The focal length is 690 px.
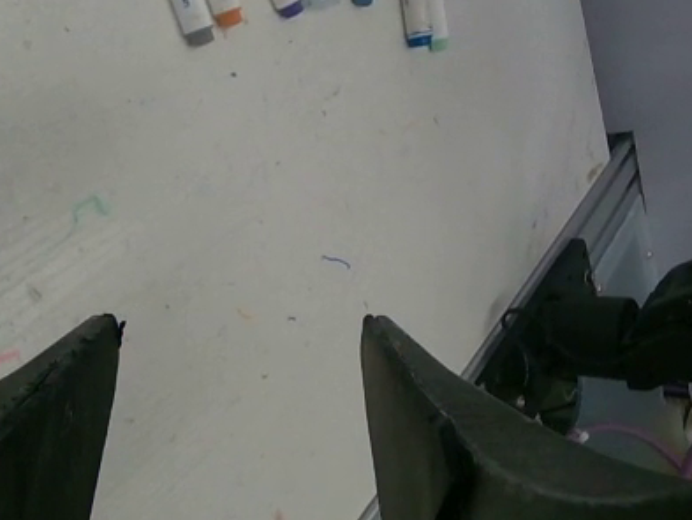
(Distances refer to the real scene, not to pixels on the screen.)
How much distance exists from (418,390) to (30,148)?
0.608 feet

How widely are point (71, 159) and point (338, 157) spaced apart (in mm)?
160

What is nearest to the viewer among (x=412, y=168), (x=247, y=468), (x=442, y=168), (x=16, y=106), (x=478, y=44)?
(x=16, y=106)

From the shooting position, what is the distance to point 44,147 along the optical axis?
0.234 metres

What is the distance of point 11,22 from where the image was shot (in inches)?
8.71

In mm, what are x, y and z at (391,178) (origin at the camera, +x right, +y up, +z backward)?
(26, 48, -409)

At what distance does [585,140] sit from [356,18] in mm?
366

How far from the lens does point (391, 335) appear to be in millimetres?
128

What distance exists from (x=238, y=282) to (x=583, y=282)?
400mm

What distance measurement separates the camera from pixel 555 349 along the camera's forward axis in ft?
1.770

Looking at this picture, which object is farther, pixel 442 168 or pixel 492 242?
pixel 492 242

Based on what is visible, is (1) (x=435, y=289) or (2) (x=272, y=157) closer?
(2) (x=272, y=157)

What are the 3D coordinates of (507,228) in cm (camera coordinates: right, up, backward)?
(12.2, 2.5, -53.5)

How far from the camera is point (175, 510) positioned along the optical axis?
28.8 cm

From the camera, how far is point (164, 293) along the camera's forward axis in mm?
280

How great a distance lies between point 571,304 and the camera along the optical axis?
1.762 feet

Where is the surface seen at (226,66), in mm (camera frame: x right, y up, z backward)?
(-54, 87, -301)

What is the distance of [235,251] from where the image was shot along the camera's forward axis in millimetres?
310

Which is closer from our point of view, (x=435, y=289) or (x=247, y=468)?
(x=247, y=468)

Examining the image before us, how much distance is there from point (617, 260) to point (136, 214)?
57.4 centimetres

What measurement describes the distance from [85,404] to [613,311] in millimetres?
470

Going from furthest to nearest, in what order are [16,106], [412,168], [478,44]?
1. [478,44]
2. [412,168]
3. [16,106]

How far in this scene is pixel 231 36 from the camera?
0.996ft
